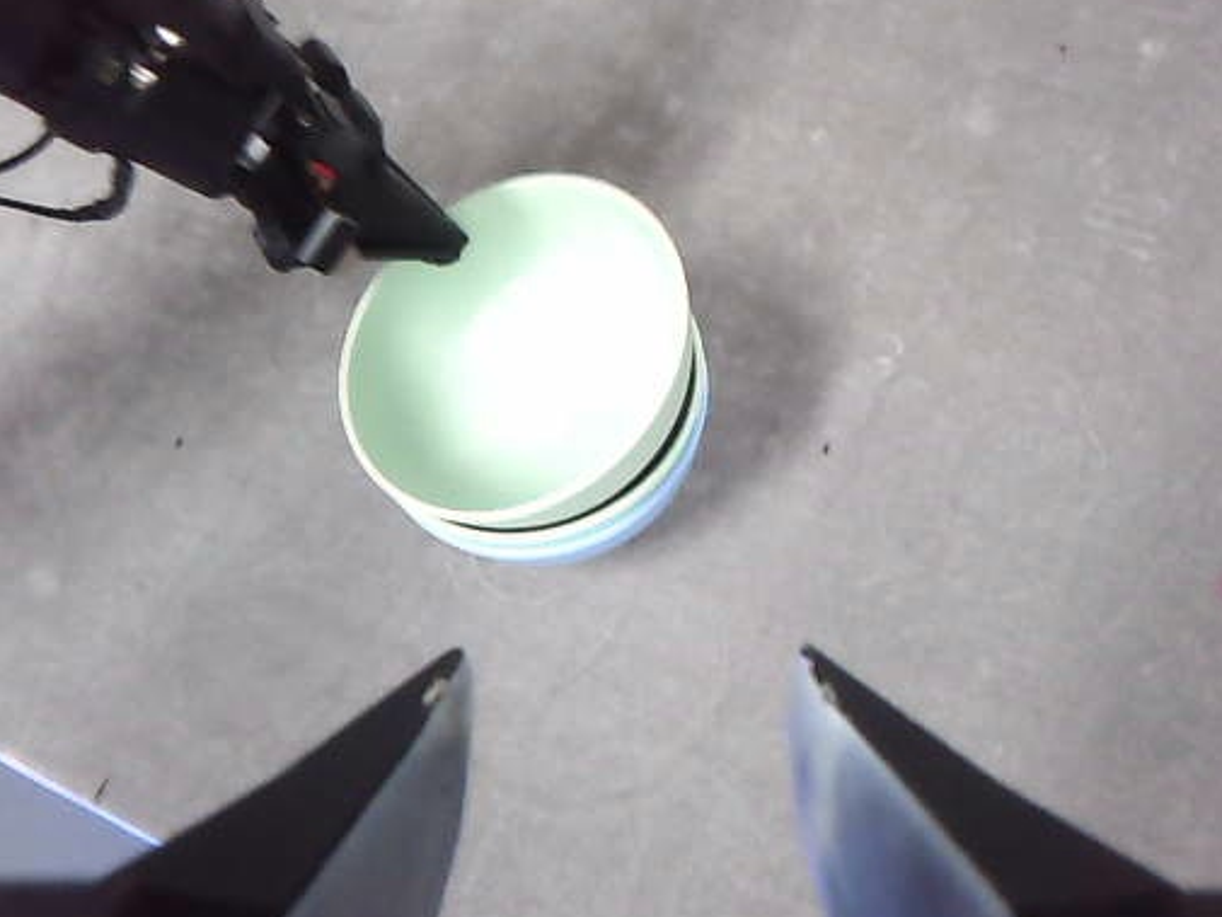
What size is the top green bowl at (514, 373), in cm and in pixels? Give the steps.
Actual size: about 13.3 cm
Opposite edges: (380, 483), (666, 236)
Size in the image = sqrt((666 - 380)^2 + (483 - 236)^2) = 378 px
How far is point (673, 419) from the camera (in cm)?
38.2
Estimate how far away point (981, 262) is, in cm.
48.3
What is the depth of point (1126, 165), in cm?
49.2
